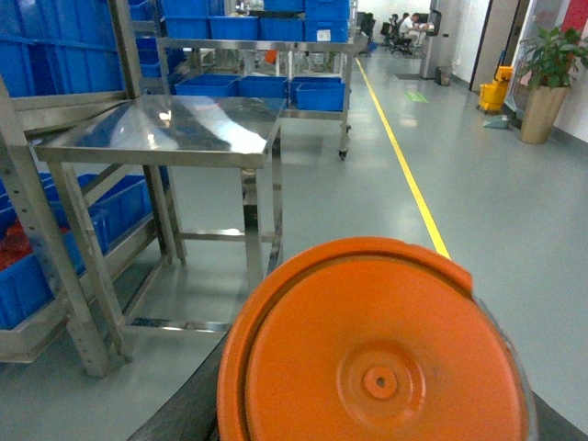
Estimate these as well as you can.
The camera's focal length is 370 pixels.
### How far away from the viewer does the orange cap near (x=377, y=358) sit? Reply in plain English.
From the viewpoint of this photo, the orange cap near (x=377, y=358) is 73 millimeters away.

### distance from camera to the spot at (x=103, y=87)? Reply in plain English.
The spot at (x=103, y=87) has a depth from the camera of 1278 millimeters.

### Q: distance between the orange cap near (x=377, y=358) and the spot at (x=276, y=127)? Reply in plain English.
From the orange cap near (x=377, y=358) to the spot at (x=276, y=127) it is 1087 millimeters.

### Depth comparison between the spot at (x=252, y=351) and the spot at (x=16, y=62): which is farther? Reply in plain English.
Seen from the camera, of the spot at (x=252, y=351) and the spot at (x=16, y=62) the further one is the spot at (x=16, y=62).

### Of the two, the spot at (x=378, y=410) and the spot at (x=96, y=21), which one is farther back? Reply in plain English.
Looking at the spot at (x=378, y=410) and the spot at (x=96, y=21), the one further back is the spot at (x=96, y=21).

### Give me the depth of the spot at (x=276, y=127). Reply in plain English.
From where the picture was taken, the spot at (x=276, y=127) is about 1105 millimeters away.

